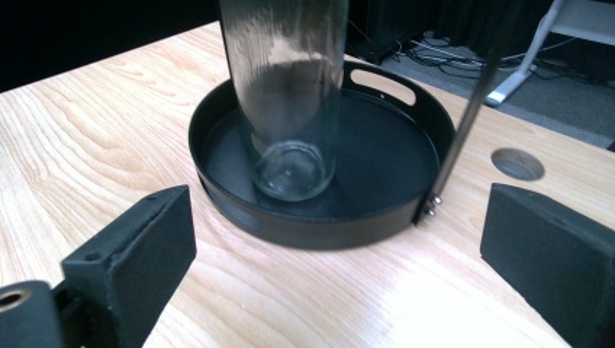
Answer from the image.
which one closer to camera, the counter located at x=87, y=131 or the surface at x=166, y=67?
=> counter located at x=87, y=131
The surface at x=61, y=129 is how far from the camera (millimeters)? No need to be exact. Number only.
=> 357
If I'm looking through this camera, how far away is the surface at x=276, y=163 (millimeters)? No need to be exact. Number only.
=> 254
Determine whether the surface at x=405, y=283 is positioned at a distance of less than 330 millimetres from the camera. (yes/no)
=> Yes
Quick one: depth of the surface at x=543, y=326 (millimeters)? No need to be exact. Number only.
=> 210
